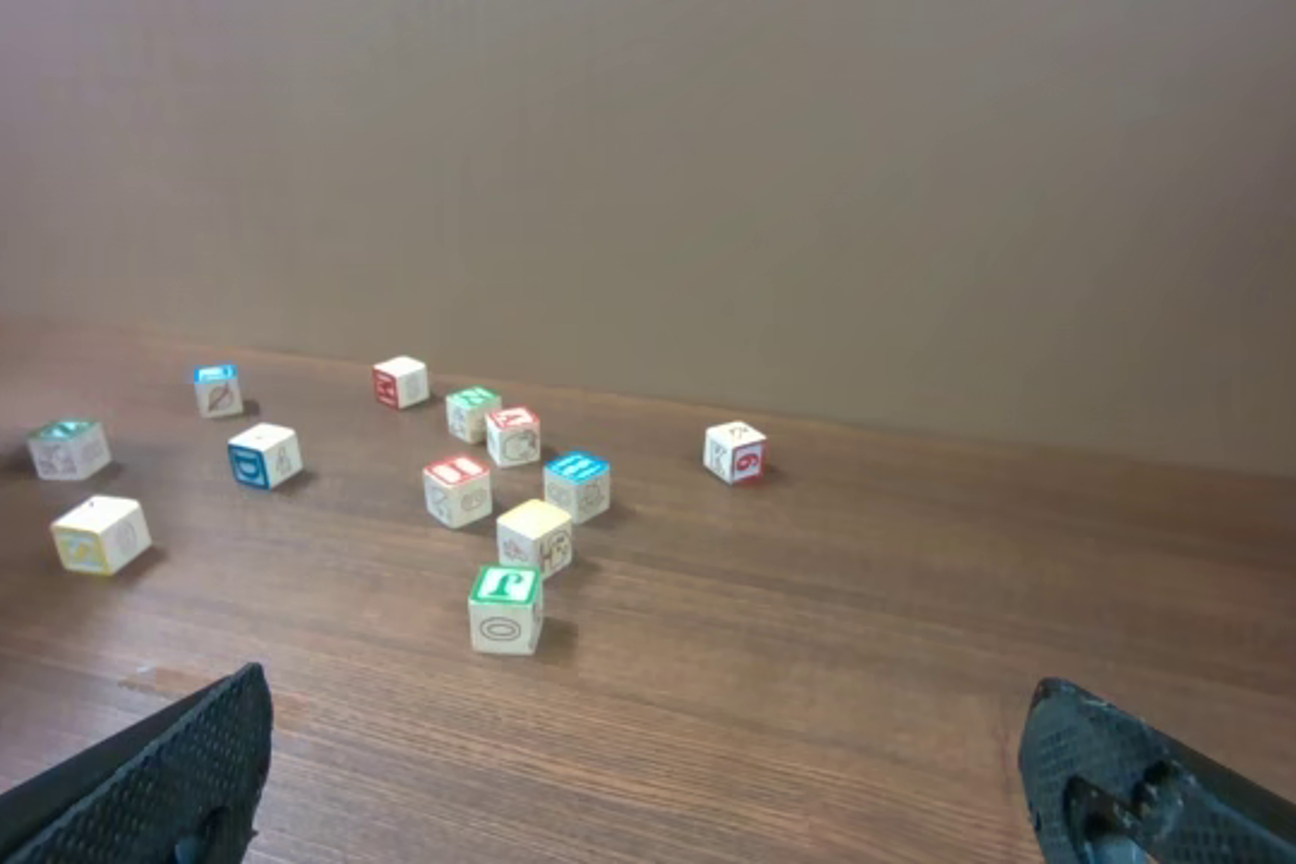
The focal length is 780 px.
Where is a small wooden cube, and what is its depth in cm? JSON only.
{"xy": [104, 538], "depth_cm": 40.2}
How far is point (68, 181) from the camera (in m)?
0.701
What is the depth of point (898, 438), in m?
0.594
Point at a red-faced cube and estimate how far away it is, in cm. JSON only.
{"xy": [733, 442], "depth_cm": 51.7}
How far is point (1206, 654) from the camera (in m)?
0.383
